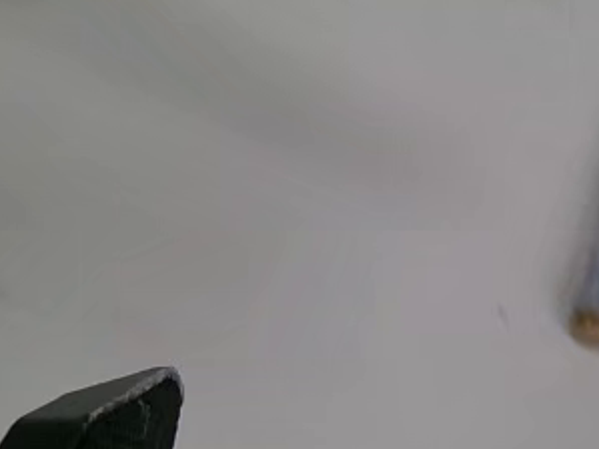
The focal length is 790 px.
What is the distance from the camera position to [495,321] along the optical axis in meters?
0.219

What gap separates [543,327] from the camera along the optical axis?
0.219 m

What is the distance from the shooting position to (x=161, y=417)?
0.317 feet

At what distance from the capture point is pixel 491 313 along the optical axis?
0.721 ft

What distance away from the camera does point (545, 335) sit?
21.8cm

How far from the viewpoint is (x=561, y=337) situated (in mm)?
218

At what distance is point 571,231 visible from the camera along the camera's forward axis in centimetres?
23.5

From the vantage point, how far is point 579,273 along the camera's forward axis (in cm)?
22.9
